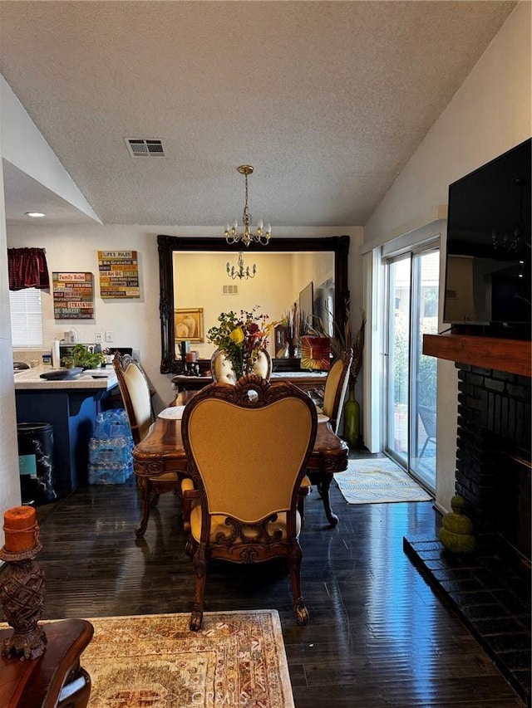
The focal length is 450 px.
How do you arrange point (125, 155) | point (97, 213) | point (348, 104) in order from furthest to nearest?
1. point (97, 213)
2. point (125, 155)
3. point (348, 104)

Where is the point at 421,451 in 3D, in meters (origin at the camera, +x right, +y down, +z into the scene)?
(1.31, 0.83, 3.78)

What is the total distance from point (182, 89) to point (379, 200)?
7.15 feet

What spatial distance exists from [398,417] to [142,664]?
3.16 metres

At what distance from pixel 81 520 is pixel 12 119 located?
2.64m

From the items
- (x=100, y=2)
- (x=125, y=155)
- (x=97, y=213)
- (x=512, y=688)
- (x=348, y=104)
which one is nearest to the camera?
(x=512, y=688)

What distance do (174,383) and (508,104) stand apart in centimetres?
360

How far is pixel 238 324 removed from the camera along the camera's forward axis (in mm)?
2748

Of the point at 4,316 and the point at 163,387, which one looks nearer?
the point at 4,316

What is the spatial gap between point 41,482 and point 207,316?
2.24 meters

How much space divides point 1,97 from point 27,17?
55 cm

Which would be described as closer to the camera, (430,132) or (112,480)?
(430,132)

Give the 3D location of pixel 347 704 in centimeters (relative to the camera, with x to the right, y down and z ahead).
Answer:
(29, 124, 157)

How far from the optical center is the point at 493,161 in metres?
2.01

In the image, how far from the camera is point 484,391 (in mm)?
2443

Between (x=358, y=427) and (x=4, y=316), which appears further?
(x=358, y=427)

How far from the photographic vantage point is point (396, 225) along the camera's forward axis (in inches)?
152

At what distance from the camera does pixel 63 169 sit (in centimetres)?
360

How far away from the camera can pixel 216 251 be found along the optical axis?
4723 millimetres

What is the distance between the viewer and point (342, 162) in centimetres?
362

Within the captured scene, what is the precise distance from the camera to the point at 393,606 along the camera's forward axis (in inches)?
83.0

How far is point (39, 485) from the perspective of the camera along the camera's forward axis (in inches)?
132

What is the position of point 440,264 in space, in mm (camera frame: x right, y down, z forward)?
(1203, -617, 3064)
